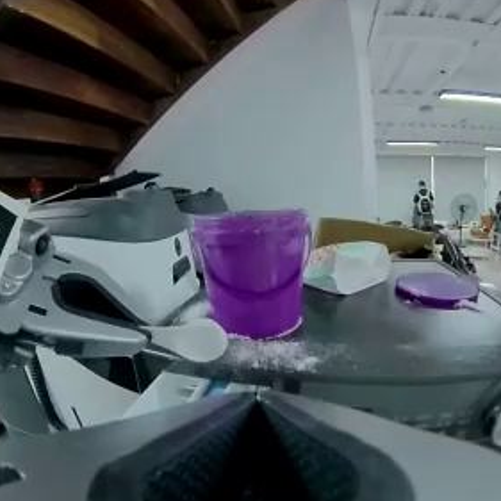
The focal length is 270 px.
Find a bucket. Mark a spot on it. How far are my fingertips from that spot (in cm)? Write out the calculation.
Where the fingertips would meet: at (239, 387), depth ≈ 10.7 cm
Bucket: at (252, 271), depth ≈ 33.0 cm
Ahead = object depth - fingertip depth = 33.0 - 10.7 = 22.3 cm
Right of the fingertips ≈ 0.2 cm
Down from the fingertips ≈ -3.9 cm
Total distance = √(ahead² + right² + down²) = √(22.3² + 0.2² + (-3.9)²) = 22.6 cm
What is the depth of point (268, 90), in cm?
148.9
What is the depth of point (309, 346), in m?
0.327
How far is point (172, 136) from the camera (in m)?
1.668
